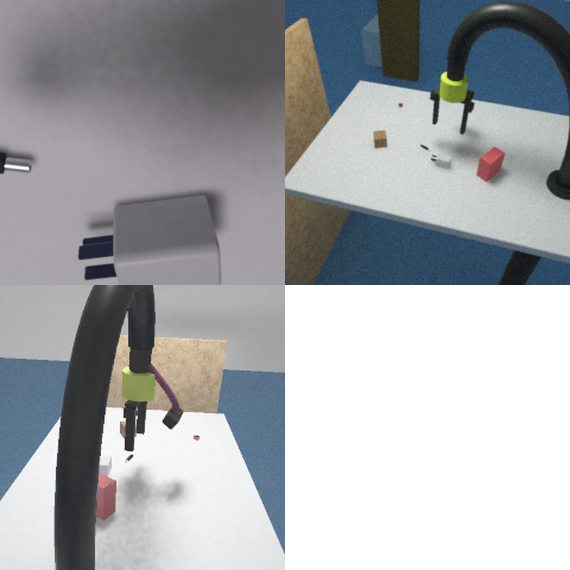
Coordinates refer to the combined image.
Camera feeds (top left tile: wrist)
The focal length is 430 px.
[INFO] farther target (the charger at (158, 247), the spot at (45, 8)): charger at (158, 247)
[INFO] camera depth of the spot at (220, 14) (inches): 5.8
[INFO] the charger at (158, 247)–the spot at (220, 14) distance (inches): 3.4
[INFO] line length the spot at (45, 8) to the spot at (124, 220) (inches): 3.5
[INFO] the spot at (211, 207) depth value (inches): 7.7
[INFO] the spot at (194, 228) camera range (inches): 6.7
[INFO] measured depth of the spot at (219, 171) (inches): 7.2
